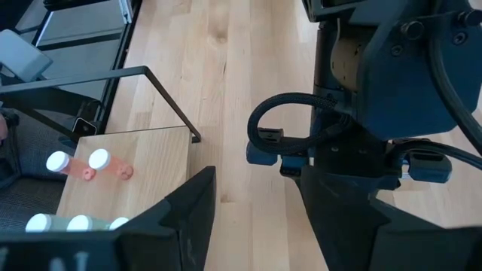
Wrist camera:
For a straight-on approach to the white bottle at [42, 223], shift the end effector 24.5 centimetres left and 14.1 centimetres down.
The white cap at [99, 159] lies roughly 27.5 centimetres from the fingertips.
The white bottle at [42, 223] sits 28.4 centimetres from the camera.
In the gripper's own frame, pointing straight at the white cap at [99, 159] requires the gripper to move down.
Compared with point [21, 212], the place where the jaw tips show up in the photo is higher.
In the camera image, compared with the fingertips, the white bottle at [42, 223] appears lower.
